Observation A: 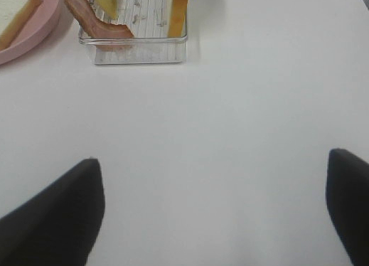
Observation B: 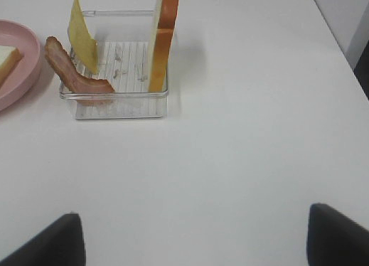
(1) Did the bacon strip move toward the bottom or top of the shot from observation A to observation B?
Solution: bottom
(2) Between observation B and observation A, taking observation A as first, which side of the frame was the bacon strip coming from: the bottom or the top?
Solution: the top
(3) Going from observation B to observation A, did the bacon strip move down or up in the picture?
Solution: up
